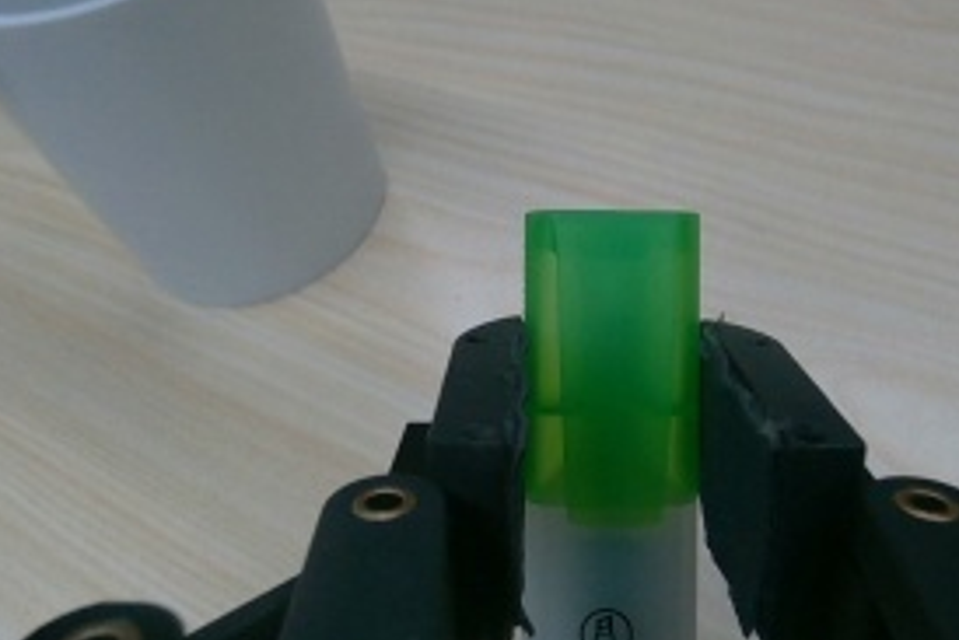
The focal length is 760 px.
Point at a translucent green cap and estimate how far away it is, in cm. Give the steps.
Position in the image: (610, 260)
Opposite edges: (612, 211), (612, 522)
Size in the image = 522 - 211 = 311 px
Real size ≈ 3.8 cm
Distance = focal length × real size / size in the image = 760 × 3.8 / 311 = 9.3 cm
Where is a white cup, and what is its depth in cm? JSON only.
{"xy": [134, 22], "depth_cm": 15.2}
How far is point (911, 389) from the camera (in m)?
0.186
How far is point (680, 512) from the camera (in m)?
0.092
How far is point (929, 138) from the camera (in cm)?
23.5
